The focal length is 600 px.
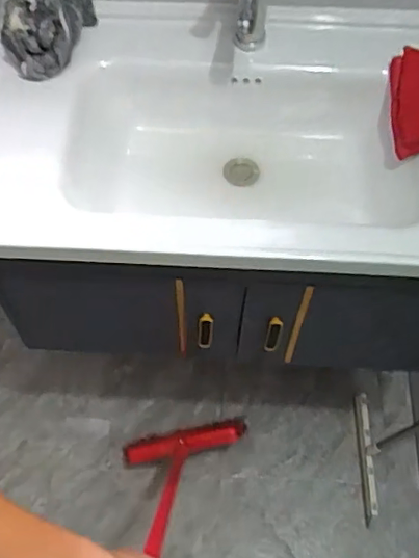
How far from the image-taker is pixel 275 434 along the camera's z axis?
57.09 inches

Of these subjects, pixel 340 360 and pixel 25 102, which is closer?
pixel 25 102

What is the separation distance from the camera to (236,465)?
1417mm

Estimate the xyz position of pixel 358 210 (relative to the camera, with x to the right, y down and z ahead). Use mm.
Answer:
(240, -110, 978)

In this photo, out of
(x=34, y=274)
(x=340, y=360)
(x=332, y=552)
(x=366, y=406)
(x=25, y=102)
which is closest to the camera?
(x=34, y=274)

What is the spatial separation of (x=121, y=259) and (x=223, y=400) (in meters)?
0.813

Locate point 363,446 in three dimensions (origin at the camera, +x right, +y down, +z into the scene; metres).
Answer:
(0.368, 0.402, 1.421)

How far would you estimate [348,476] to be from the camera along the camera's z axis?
1.402 metres

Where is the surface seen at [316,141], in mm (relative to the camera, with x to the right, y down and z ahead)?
(174, -222, 990)

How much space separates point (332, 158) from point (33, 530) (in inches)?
29.35

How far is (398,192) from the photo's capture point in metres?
0.945

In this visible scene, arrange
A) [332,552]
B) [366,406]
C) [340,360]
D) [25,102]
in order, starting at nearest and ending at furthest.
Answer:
[25,102]
[340,360]
[332,552]
[366,406]

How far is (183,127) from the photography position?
100.7 cm

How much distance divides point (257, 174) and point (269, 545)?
0.850m

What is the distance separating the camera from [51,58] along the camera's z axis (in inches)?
36.08

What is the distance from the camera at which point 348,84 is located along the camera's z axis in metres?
0.963

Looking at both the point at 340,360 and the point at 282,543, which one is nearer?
the point at 340,360

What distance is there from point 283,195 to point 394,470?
2.557 feet

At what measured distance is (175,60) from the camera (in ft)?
3.209

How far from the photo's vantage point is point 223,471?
1406 mm

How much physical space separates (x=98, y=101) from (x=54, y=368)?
0.783 meters

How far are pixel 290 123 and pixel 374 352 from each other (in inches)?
16.05

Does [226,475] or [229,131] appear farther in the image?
[226,475]
